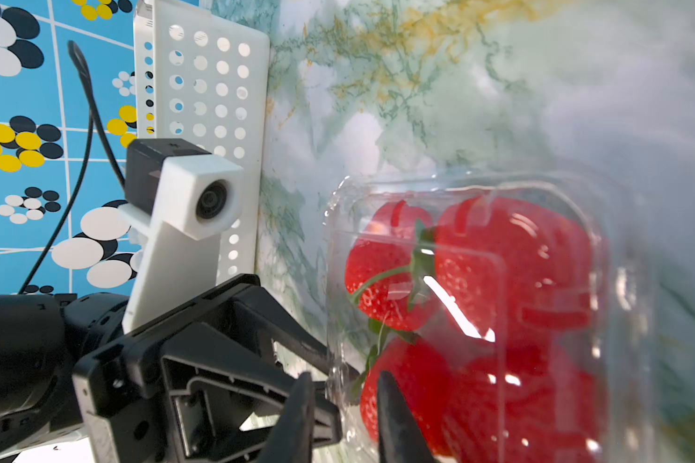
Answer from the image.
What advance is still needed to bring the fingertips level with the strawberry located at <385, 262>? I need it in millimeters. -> Estimated 26 mm.
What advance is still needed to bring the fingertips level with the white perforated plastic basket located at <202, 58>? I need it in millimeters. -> Estimated 189 mm.
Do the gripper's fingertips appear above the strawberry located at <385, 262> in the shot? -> No.
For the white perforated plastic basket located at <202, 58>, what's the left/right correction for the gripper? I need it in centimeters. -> Roughly 10 cm to the left for the white perforated plastic basket located at <202, 58>.
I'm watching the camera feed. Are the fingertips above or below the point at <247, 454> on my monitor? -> In the photo, the fingertips are above the point at <247, 454>.
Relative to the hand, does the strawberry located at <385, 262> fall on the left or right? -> Confirmed: right.
